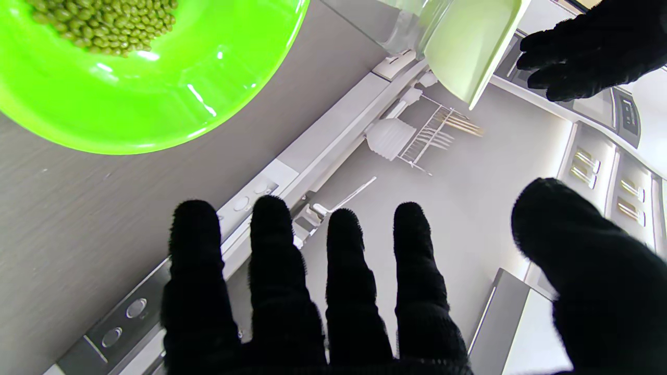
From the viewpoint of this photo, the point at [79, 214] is 24 cm away.
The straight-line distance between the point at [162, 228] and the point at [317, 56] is 32 cm.
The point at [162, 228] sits 38 cm from the camera.
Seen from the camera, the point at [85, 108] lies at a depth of 15 cm.
